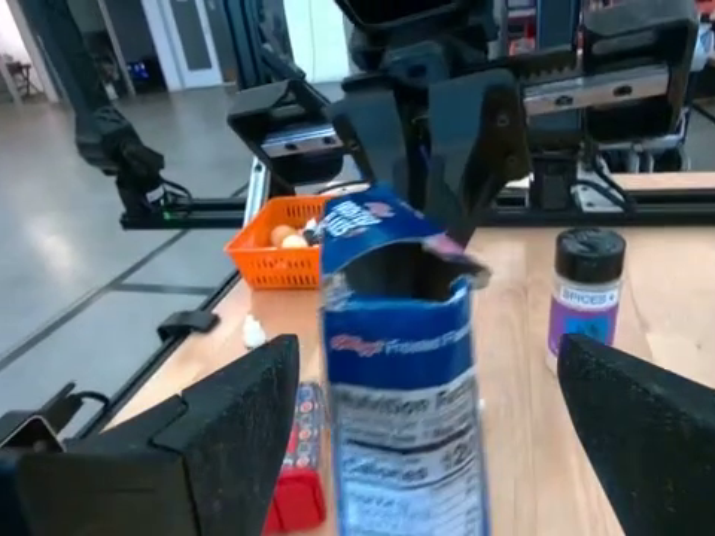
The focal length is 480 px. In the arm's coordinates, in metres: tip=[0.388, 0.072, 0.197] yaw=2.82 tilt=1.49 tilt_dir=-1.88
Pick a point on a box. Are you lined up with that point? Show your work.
Box: at (401, 402)
Spot straight below the gripper: (428, 352)
Error right in the picture ≈ -0.007 m
Error up in the picture ≈ -0.014 m
Picture right, in the arm's axes = (cos(yaw), sin(yaw)) = (cos(2.82), sin(2.82)) = (-0.949, 0.316)
Picture up, in the arm's axes = (-sin(yaw), cos(yaw)) = (-0.316, -0.949)
Move = error right × picture right + error up × picture up = -0.007 × (-0.949, 0.316) + (-0.014) × (-0.316, -0.949) = (0.011, 0.011) m
Goal = tip + move = (0.388, 0.072) + (0.011, 0.011) = (0.399, 0.083) m
Length of the move = √(0.011² + 0.011²) = 0.016 m
Lined up (within 0.02 m)? 0.016 < 0.02, so yes
